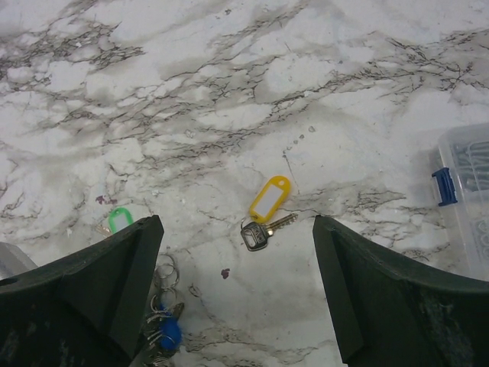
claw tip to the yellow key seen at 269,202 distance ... 125 mm
